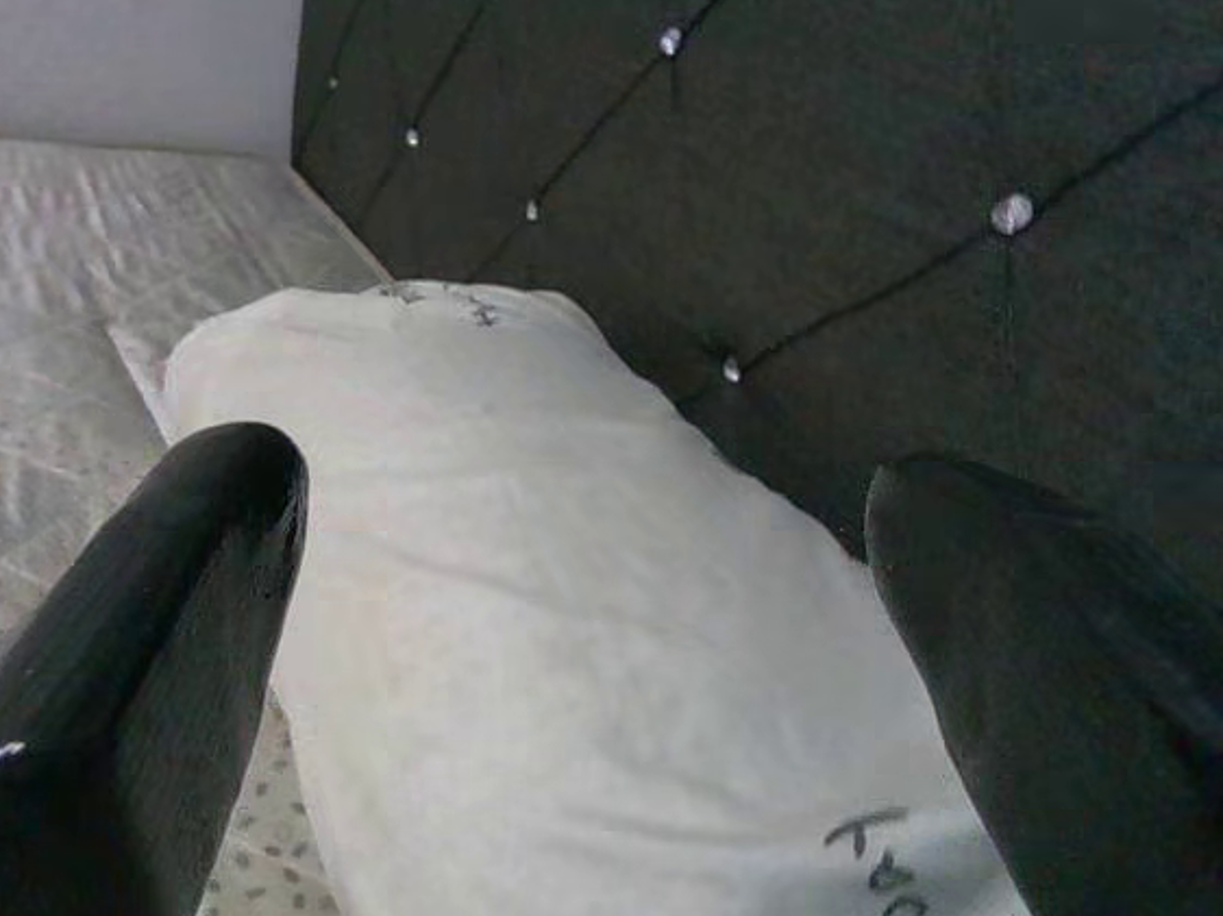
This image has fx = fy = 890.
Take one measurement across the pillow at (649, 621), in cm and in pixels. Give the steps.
Real size ~ 28.6 cm
Edge pixels: (295, 743), (845, 555)
Apparent size = sqrt((845 - 295)**2 + (743 - 555)**2) = 581 px
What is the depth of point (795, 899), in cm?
30.3
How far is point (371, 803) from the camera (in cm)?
36.1
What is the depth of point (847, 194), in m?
0.516
